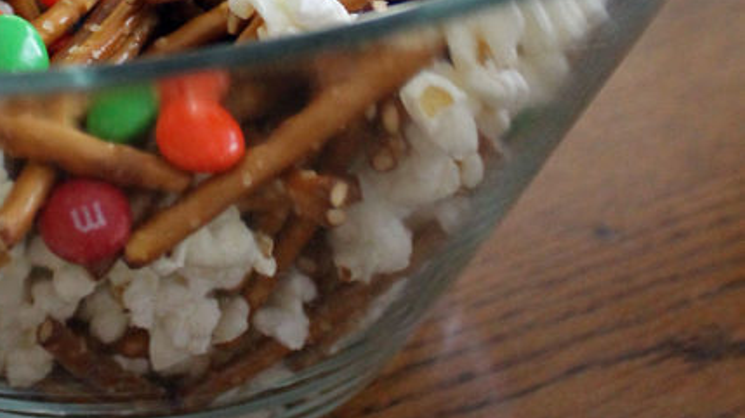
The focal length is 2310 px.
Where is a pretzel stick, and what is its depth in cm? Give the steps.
Pixel: (276, 148)
Edge pixels: (127, 259), (426, 45)
Size in the image = √((426 − 127)² + (259 − 45)²) = 368 px
Real size ≈ 6.1 cm
Distance = focal length × real size / size in the image = 2310 × 6.1 / 368 = 38.3 cm
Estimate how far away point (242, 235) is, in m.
0.41
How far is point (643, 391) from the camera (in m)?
0.47
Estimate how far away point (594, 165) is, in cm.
53.2
